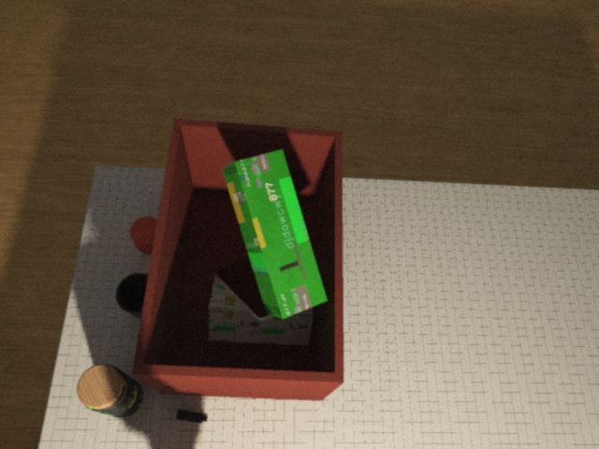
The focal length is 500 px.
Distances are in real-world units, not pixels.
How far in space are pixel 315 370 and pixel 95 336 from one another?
371 millimetres

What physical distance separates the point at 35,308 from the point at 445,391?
49.96 inches

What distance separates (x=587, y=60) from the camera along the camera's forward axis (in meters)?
2.209

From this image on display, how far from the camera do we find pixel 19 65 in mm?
1925

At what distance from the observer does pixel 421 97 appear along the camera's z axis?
203.6 cm

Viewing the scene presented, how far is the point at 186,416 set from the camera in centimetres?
79.1

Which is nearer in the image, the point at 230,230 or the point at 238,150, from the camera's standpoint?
the point at 238,150

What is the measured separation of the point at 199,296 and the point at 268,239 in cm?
27.6

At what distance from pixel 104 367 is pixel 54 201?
3.940 feet

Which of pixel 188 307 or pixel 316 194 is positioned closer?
pixel 188 307

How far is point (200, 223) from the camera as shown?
0.938 metres

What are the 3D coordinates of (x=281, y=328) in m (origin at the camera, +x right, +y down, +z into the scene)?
(-0.029, 0.163, 0.785)

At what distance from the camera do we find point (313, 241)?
3.090 ft

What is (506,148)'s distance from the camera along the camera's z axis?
196.6 cm

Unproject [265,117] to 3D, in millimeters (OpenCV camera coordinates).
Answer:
(-131, -411, 1926)

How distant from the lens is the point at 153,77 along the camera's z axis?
1.959 meters
